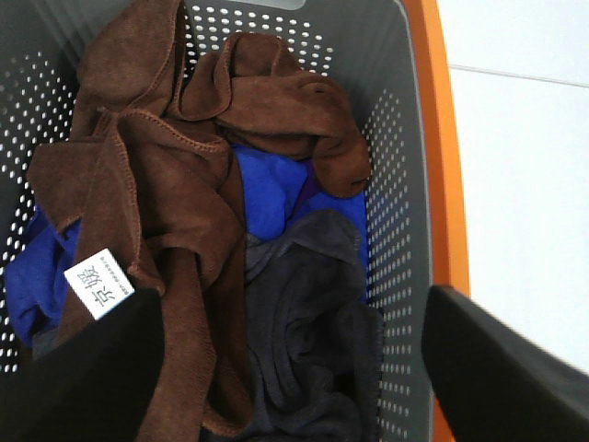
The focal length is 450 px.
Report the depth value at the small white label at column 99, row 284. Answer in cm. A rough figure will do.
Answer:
Looks like 25 cm.
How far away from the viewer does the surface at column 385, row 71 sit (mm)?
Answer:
Around 321 mm.
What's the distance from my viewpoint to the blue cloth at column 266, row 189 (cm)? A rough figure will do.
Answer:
Close to 34 cm.
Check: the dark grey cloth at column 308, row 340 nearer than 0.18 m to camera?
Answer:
no
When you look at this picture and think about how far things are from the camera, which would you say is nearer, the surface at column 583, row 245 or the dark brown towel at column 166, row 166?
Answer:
Closer: the dark brown towel at column 166, row 166
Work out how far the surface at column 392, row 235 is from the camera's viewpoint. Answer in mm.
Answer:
Somewhere near 295 mm.
